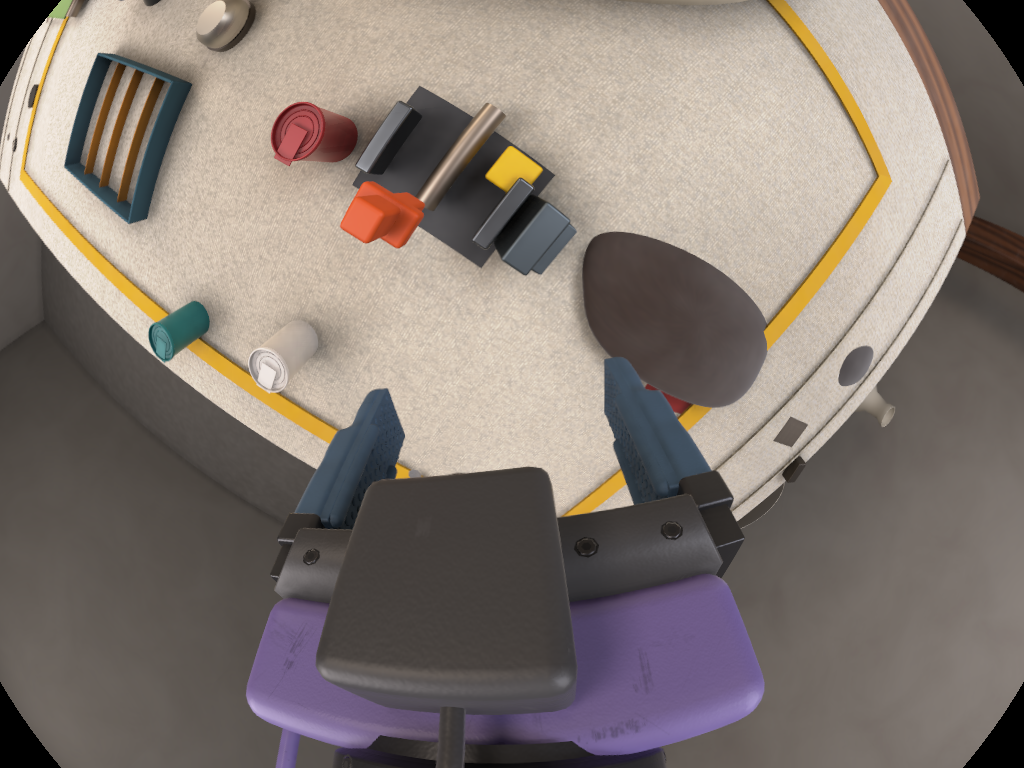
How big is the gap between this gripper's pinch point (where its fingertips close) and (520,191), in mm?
125

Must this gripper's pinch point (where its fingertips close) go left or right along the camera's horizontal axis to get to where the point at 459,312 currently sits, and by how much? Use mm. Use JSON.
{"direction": "left", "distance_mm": 34}

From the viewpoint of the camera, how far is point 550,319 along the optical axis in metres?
0.271

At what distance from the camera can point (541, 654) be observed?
0.097 feet

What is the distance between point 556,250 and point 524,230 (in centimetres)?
5.6

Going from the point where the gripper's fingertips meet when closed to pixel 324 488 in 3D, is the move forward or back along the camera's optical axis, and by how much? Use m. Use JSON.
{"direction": "back", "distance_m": 0.059}

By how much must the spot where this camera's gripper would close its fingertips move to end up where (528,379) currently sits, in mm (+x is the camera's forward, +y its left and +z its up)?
(140, -20, 11)

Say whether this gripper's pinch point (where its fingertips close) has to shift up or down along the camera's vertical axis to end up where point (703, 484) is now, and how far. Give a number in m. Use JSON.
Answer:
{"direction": "down", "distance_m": 0.019}

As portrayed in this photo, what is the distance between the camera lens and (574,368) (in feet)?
0.965

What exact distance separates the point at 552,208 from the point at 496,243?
52mm

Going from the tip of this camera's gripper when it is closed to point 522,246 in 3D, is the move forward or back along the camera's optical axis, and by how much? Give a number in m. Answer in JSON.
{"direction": "forward", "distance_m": 0.041}

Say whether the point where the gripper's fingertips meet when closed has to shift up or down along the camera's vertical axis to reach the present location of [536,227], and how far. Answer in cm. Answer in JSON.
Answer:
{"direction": "up", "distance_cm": 9.8}

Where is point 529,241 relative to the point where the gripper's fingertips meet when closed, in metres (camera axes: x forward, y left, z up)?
(0.040, -0.016, 0.090)

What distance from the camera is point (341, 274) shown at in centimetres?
24.5

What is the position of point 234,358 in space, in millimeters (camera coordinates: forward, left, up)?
(276, 272, 25)

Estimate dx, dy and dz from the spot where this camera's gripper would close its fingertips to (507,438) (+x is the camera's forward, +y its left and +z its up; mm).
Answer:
(172, -2, -44)

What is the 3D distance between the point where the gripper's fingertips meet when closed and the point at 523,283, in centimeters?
12.8

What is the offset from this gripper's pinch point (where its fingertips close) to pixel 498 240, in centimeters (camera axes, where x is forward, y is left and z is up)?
(6.8, 0.3, 10.3)

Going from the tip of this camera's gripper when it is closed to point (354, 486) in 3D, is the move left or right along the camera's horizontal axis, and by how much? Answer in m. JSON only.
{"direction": "left", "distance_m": 0.044}

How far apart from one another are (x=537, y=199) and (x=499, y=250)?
1.60 inches
